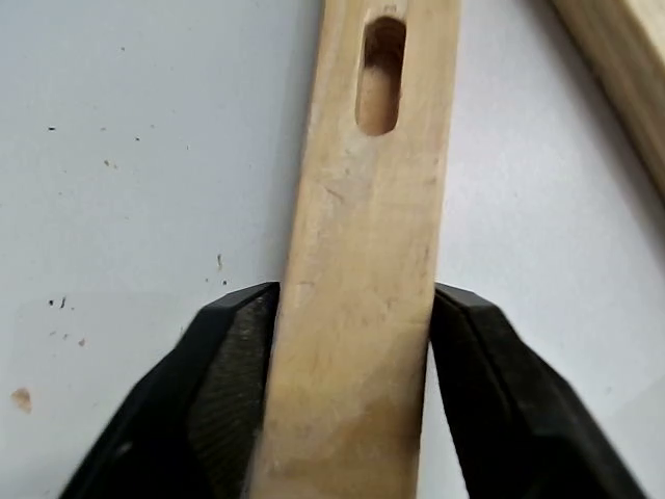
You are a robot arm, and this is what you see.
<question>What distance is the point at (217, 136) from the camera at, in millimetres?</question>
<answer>The camera is 107 millimetres from the point at (217, 136).</answer>
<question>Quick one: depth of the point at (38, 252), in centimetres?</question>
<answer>Roughly 10.0 centimetres from the viewpoint.</answer>
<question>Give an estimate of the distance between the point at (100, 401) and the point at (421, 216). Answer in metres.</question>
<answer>Looks like 0.109 metres.</answer>
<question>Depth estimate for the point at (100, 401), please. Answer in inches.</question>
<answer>That's 3.8 inches.</answer>
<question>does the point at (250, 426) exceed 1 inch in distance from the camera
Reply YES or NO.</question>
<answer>YES</answer>
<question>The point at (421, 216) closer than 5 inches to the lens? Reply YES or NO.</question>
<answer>YES</answer>
